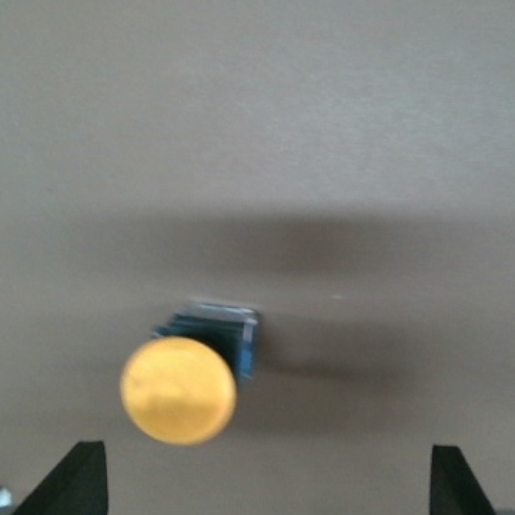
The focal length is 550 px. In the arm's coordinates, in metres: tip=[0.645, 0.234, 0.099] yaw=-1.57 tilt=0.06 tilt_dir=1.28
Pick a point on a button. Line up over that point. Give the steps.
Button: pixel (180, 388)
Spot straight below the gripper: (297, 361)
Gap right in the picture ≈ -0.034 m
Gap up in the picture ≈ 0.013 m, ignoring height (the point only appears below the landing spot because of the viewpoint)
Picture right, in the arm's axes = (cos(yaw), sin(yaw)) = (cos(-1.57), sin(-1.57)) = (0.001, -1.000)
Picture up, in the arm's axes = (-sin(yaw), cos(yaw)) = (1.000, 0.001)
Move = gap right * picture right + gap up * picture up = -0.034 * (0.001, -1.000) + 0.013 * (1.000, 0.001) = (0.013, 0.034) m
Goal = tip + move = (0.645, 0.234) + (0.013, 0.034) = (0.658, 0.268) m
Length of the move = sqrt(0.013^2 + 0.034^2) = 0.036 m
Lined up to begin with (within 0.02 m)? 0.036 >= 0.02, so no
